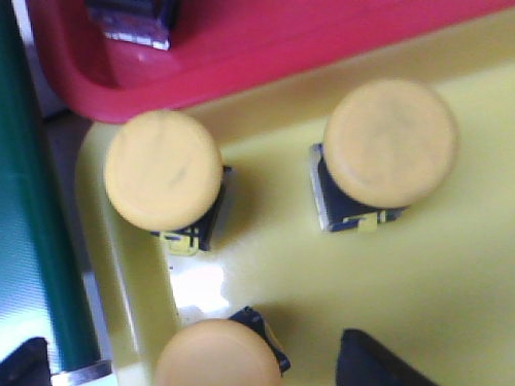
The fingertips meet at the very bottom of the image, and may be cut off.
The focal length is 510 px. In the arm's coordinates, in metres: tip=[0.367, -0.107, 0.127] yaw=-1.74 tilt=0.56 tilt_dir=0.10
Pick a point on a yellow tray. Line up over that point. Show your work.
Yellow tray: at (412, 299)
Going straight down, the gripper lands at: (224, 362)
Offset right in the picture ≈ 0.071 m
Offset up in the picture ≈ 0.020 m
Picture right, in the arm's axes = (cos(yaw), sin(yaw)) = (cos(-1.74), sin(-1.74)) = (-0.168, -0.986)
Picture up, in the arm's axes = (-sin(yaw), cos(yaw)) = (0.986, -0.168)
Move = offset right × picture right + offset up × picture up = 0.071 × (-0.168, -0.986) + 0.020 × (0.986, -0.168) = (0.008, -0.073) m
New position = tip + move = (0.367, -0.107) + (0.008, -0.073) = (0.375, -0.180) m
Distance to move = √(0.008² + (-0.073)²) = 0.073 m
Lined up already (within 0.02 m)? 0.073 ≥ 0.02, so no
